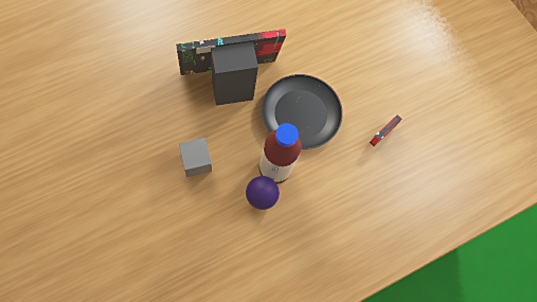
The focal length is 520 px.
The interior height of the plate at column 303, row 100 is 1.4 cm.
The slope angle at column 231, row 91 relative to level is 90°.
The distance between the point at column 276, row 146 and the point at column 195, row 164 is 15.5 cm.
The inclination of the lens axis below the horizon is 71°.
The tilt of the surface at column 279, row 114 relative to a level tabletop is 2°.
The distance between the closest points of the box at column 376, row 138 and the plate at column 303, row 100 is 5.5 cm.
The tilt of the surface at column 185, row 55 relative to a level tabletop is 80°.
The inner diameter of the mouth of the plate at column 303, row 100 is 13.4 cm.
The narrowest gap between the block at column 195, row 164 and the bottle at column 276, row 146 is 7.8 cm.
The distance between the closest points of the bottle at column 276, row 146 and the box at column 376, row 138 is 14.1 cm.
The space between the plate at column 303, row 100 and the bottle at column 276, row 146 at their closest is 1.4 cm.
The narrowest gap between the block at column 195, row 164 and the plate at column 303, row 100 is 10.5 cm.
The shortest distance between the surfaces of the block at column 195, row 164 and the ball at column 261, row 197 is 6.5 cm.
